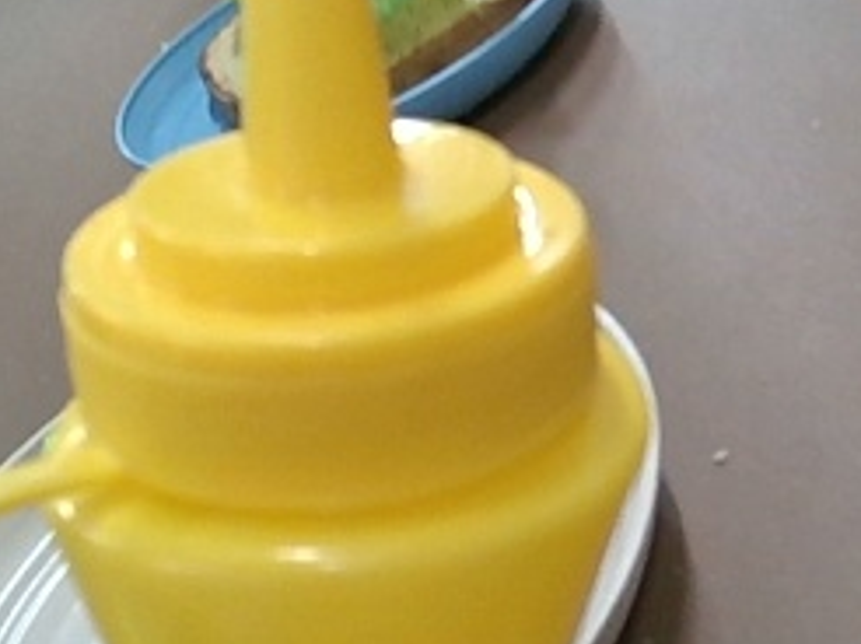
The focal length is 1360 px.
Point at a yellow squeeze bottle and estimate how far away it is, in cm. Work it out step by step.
Position in the image: (362, 411)
Opposite edges: (75, 387), (605, 544)
Apparent size = √((605 - 75)² + (544 - 387)²) = 553 px
Actual size ≈ 3.6 cm
Distance = focal length · actual size / apparent size = 1360 · 3.6 / 553 = 8.9 cm
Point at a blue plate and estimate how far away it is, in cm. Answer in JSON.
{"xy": [169, 110], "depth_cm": 54.3}
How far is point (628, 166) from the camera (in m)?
0.41
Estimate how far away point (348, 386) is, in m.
0.08
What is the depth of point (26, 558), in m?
0.34
